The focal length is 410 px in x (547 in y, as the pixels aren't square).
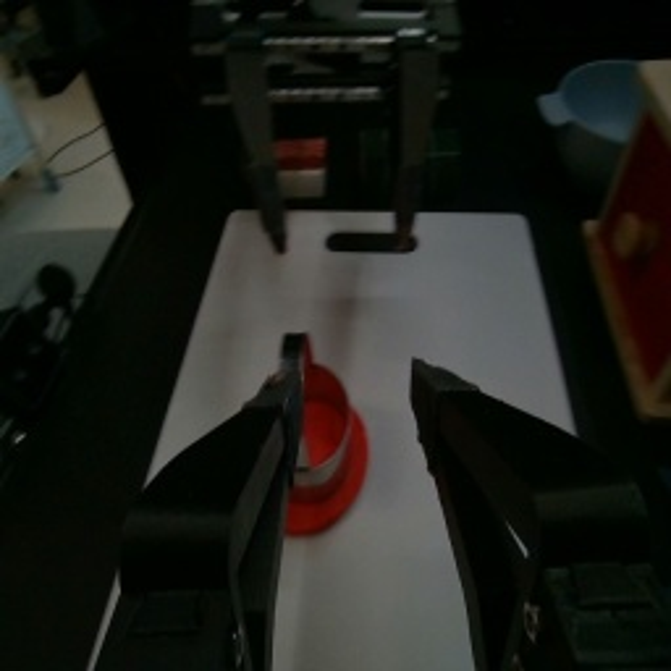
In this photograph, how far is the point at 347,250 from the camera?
0.374m

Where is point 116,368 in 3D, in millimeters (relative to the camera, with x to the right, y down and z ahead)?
(-172, 19, 321)

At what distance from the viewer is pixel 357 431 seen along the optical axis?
268mm

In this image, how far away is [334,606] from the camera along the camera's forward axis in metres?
0.225

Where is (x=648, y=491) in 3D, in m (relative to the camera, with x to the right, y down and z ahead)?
(0.190, 0.071, 0.246)

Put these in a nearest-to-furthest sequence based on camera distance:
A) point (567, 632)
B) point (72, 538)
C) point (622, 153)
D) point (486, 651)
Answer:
point (567, 632)
point (486, 651)
point (72, 538)
point (622, 153)

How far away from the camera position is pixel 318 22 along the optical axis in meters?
0.203

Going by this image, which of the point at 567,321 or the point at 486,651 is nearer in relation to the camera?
the point at 486,651

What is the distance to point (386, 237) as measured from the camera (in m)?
0.381

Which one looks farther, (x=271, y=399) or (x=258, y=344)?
(x=258, y=344)

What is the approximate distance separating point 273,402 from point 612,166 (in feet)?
1.193

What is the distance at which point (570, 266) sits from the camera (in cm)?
34.7

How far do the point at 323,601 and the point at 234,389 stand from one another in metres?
0.131

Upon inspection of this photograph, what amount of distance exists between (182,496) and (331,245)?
31.7 cm

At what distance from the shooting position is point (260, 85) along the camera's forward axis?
204 mm

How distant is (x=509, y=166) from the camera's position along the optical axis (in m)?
0.425

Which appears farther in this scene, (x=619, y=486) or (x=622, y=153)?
(x=622, y=153)

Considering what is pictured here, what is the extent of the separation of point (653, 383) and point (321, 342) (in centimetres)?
22.8

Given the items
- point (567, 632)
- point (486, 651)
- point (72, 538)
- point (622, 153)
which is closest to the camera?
point (567, 632)

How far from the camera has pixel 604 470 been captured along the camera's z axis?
7.5 cm

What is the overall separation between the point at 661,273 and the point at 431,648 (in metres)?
0.227

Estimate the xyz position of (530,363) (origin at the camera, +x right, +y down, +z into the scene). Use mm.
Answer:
(143, 15, 299)

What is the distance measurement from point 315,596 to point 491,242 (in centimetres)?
26.9
